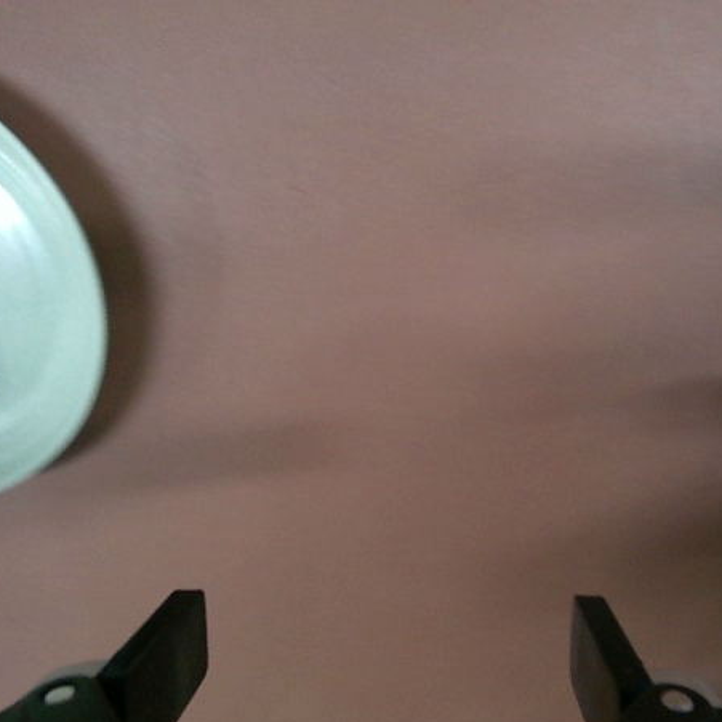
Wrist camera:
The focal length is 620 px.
If I'm looking through this camera, how far away is the green plate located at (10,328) in millimetres? Format: JSON
Answer:
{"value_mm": 288}
sideways offset the green plate vs gripper
(Unit: millimetres) Format: JSON Use signs: + is right.
Answer:
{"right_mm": -186}
